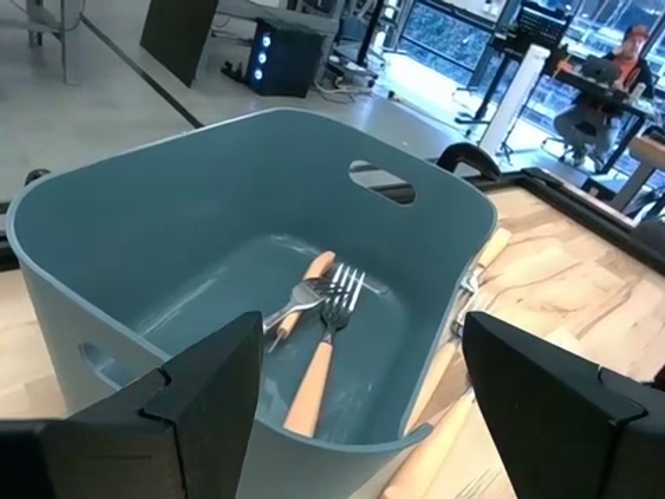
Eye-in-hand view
i need the depth for pixel (6, 110)
Measure in m. Reply in plain English.
Answer:
Roughly 1.78 metres.
Check whether pixel (520, 108) lies at a greater depth than pixel (169, 164). (yes/no)
Answer:
yes
What's the distance between pixel (488, 115) and pixel (633, 261)? Measure in m. Reply in plain English.
Answer:
approx 3.35 metres
Which one is closer up, pixel (633, 261) or pixel (398, 103)? Reply in plain English.
Answer:
Pixel (633, 261).
Is pixel (599, 111) out past 5 metres from the camera? (yes/no)
Answer:
no
How far away from the viewer does pixel (488, 115) sit? Measure in m. Reply in plain English.
Answer:
That's 3.72 metres.
